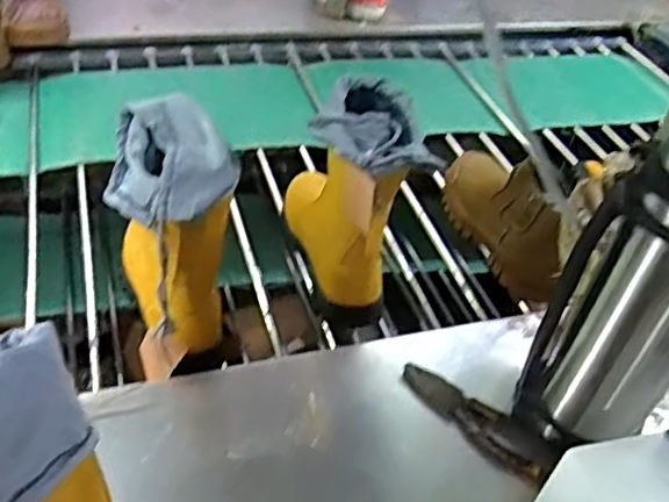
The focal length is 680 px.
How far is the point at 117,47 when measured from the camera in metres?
1.429

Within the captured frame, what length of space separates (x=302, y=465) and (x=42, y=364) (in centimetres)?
36.6

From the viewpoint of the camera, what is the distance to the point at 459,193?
1.100 metres

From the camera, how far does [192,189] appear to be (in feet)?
2.005

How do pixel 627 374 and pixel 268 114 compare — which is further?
pixel 268 114

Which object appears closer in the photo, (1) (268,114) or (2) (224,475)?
(2) (224,475)

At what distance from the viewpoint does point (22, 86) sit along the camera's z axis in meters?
1.285

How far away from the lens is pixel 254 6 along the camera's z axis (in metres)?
1.605

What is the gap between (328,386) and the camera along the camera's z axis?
30.40 inches

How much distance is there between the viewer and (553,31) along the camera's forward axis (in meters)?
1.751

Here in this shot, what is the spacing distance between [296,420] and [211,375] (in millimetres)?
117

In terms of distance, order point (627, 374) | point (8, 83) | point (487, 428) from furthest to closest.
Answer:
point (8, 83) > point (487, 428) > point (627, 374)

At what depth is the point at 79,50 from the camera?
138.7cm

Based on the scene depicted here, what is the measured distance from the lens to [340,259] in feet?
2.672

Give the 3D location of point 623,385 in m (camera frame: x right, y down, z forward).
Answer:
(0.283, 0.131, 0.671)

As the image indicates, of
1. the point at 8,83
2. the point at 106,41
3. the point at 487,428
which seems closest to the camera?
the point at 487,428

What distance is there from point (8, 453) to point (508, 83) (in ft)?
4.942

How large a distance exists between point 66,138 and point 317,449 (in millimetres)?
761

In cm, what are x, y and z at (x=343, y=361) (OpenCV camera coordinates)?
(1.0, 13.0, 80.3)

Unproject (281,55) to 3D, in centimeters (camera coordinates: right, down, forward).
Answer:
(-11.5, -42.5, 148.6)

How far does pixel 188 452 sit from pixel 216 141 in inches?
12.28

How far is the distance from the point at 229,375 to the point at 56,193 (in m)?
0.924

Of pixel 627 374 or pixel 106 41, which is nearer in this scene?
pixel 627 374
